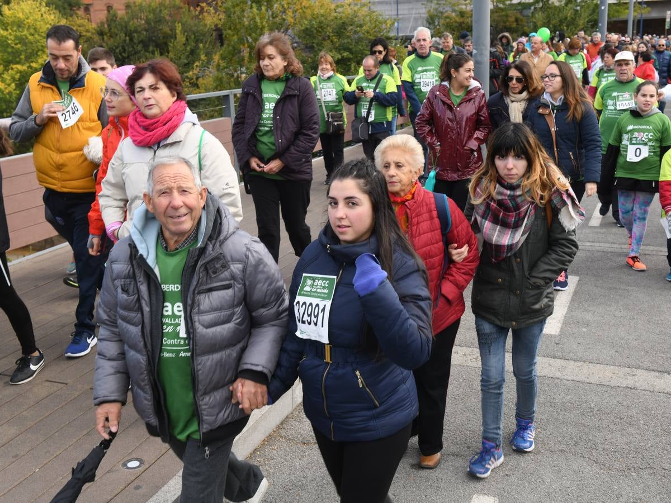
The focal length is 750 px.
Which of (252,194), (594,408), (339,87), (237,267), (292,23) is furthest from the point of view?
(292,23)

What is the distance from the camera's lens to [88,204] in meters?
5.40

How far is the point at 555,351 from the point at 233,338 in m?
3.44

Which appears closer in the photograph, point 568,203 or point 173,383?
point 173,383

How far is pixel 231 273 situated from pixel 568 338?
3777mm

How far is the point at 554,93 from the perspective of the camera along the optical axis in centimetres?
654

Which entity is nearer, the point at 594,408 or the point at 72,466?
the point at 72,466

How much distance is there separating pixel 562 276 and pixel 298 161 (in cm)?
282

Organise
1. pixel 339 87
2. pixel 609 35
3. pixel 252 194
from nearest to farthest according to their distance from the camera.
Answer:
1. pixel 252 194
2. pixel 339 87
3. pixel 609 35

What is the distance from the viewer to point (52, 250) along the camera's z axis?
8032 mm

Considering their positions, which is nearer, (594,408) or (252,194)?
(594,408)

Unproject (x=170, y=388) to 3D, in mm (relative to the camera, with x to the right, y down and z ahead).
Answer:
(-637, 529, 2884)

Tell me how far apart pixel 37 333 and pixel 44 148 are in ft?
4.81

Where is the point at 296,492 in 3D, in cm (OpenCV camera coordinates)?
(-20, 125, 388)

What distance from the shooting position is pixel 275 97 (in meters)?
6.00

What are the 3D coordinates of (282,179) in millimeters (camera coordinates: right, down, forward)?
(-436, -593, 6163)

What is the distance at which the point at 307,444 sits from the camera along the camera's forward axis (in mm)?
4343

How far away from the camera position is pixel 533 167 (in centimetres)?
373

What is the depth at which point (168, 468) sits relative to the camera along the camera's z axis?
3.87 m

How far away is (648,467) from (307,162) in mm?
3473

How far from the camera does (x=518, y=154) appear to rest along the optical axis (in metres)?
3.72

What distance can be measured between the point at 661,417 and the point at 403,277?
8.47ft

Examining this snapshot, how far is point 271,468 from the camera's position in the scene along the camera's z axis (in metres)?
4.11
